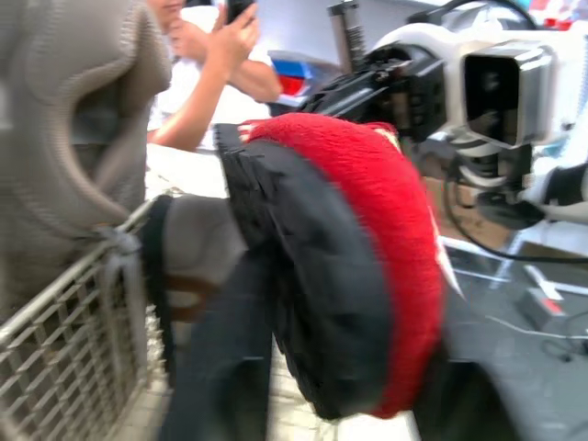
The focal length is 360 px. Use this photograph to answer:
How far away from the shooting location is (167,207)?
19.2 cm

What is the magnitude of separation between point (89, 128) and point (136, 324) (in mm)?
98

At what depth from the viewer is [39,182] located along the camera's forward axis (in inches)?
5.26

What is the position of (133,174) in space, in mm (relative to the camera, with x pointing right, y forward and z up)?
(-82, 185, 23)

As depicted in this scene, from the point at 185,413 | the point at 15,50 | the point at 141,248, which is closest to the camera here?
the point at 185,413

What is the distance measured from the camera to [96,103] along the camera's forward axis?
14.4 cm

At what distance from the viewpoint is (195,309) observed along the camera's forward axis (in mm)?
193

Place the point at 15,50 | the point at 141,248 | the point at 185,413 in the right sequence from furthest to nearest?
the point at 141,248, the point at 15,50, the point at 185,413

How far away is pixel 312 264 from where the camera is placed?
0.211ft

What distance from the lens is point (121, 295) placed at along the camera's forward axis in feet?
0.591

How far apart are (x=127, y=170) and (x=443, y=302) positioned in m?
0.161

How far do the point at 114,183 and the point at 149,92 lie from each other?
5.0cm

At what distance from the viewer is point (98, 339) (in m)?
0.180

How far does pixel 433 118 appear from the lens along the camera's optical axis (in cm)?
18.8

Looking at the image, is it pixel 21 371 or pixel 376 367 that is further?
pixel 21 371

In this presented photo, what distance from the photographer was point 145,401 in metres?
0.257

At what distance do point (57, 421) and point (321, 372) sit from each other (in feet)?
0.589

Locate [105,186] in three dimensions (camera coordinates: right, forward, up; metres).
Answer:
(-0.086, 0.163, 0.015)

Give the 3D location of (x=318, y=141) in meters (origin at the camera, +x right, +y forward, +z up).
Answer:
(0.005, 0.070, 0.015)

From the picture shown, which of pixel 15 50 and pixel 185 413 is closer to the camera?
pixel 185 413

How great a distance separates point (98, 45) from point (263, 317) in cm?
11.2

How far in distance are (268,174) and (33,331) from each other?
13.5 cm

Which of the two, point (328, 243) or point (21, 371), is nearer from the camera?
point (328, 243)
